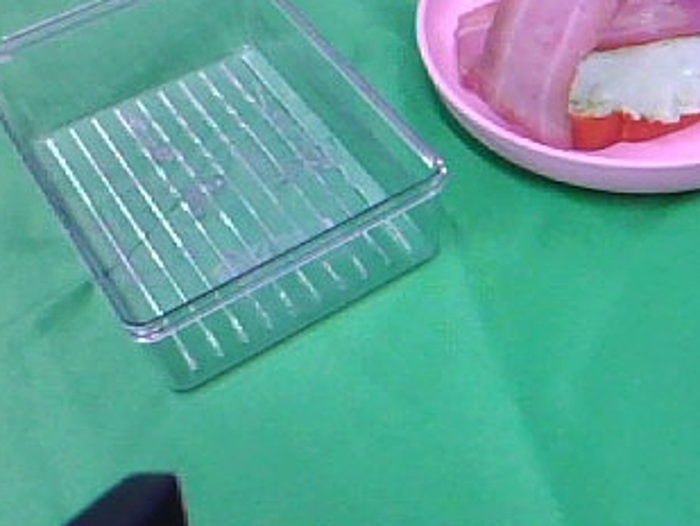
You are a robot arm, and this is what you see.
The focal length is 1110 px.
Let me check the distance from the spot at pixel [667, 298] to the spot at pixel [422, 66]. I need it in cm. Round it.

Around 18cm.

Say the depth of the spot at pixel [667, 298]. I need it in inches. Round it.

I'd estimate 17in.

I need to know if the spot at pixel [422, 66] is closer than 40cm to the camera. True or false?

false

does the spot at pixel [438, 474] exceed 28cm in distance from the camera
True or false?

true

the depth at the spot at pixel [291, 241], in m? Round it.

Looks like 0.48m.

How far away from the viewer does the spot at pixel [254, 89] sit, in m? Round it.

About 0.55m from the camera.

